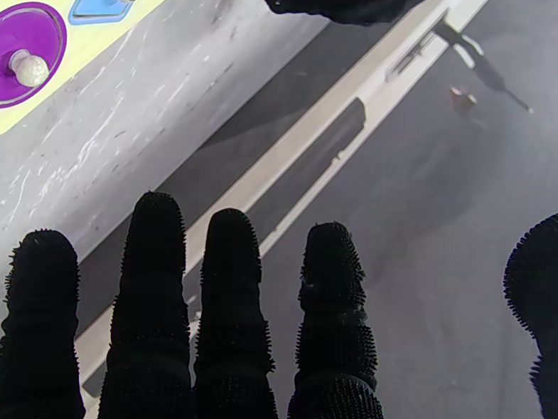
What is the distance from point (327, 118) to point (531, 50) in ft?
1.673

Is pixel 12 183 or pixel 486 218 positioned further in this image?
pixel 486 218

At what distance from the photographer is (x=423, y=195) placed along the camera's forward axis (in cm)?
67.3

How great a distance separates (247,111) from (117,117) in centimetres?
33.5

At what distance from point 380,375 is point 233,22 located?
1.644 ft

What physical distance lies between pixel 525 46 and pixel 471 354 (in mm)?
623

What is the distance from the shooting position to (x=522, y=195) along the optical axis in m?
0.751

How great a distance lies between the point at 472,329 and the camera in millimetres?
647

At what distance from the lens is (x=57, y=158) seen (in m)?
0.238

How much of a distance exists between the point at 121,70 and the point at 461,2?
2.640 ft

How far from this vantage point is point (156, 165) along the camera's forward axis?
43.1 centimetres

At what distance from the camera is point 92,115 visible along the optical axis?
239 mm

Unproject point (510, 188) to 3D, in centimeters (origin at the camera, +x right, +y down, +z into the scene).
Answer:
(40.4, -3.6, 74.5)

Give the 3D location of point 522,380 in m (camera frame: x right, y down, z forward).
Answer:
(0.377, 0.269, 0.657)

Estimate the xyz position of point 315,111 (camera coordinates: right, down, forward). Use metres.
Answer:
(0.056, -0.156, 0.634)

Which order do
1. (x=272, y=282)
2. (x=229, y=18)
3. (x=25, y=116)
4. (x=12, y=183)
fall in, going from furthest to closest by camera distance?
(x=272, y=282) → (x=229, y=18) → (x=12, y=183) → (x=25, y=116)

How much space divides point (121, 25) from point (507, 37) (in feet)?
2.864

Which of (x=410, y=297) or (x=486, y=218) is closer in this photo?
(x=410, y=297)

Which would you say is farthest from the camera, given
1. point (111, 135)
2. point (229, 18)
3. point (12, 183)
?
point (229, 18)

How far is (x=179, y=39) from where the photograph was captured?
27.0cm

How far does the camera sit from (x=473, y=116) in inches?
29.72

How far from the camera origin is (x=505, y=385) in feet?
2.109

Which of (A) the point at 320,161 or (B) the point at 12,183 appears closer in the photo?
(B) the point at 12,183
